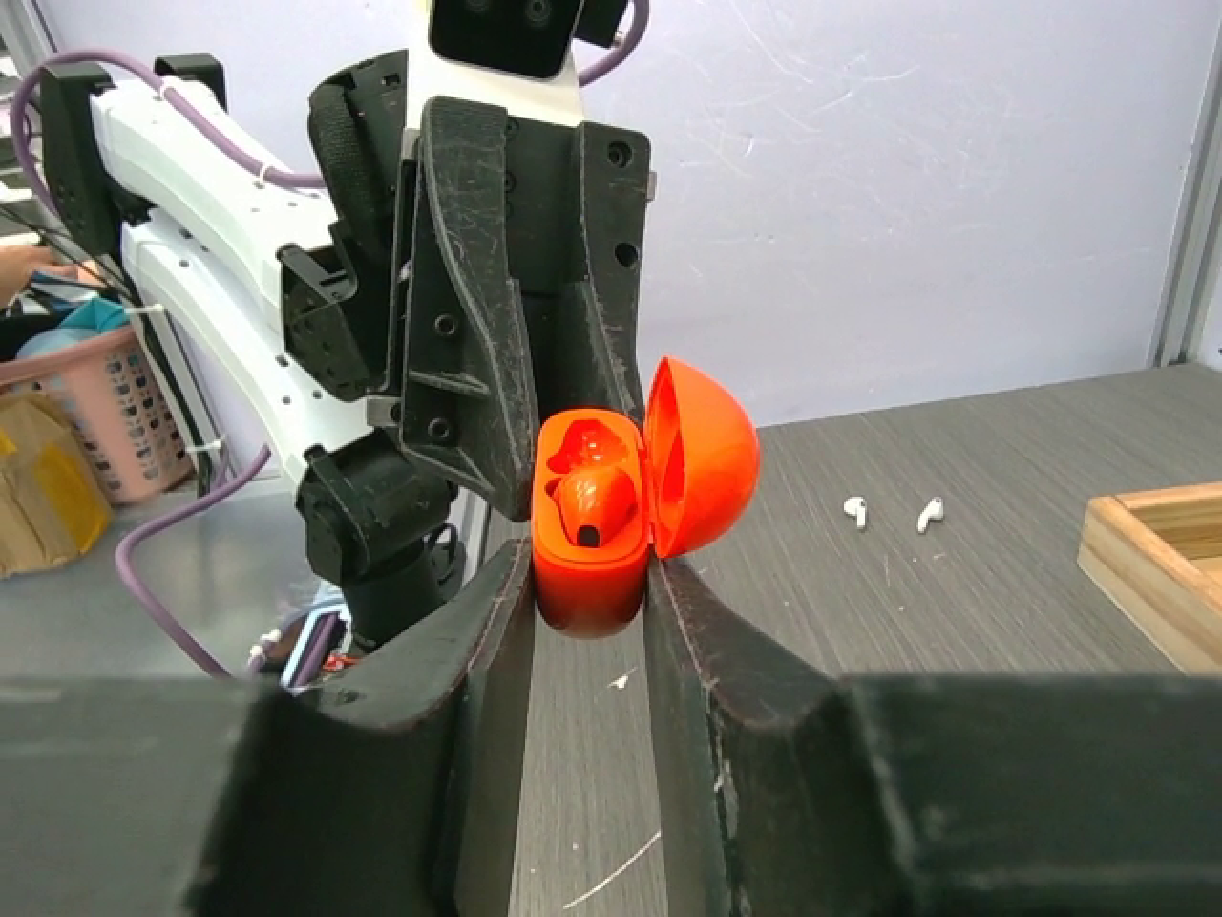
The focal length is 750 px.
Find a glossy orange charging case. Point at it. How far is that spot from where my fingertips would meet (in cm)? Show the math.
Where the fingertips would meet: pixel (589, 557), depth ≈ 14.9 cm
Glossy orange charging case: pixel (617, 491), depth ≈ 13.7 cm
Forward = object depth - fingertip depth = 13.7 - 14.9 = -1.2 cm
Right of the fingertips ≈ 0.5 cm
Down from the fingertips ≈ -1.3 cm
Straight-line distance = √(forward² + right² + down²) = √((-1.2)² + 0.5² + (-1.3)²) = 1.8 cm
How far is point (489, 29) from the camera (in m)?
0.217
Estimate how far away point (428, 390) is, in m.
0.210
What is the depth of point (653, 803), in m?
0.384
